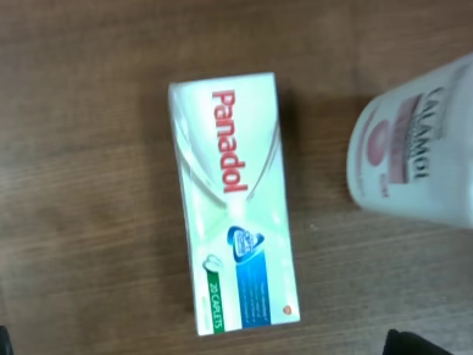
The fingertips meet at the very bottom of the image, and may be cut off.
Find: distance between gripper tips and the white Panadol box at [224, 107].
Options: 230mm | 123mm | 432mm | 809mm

123mm

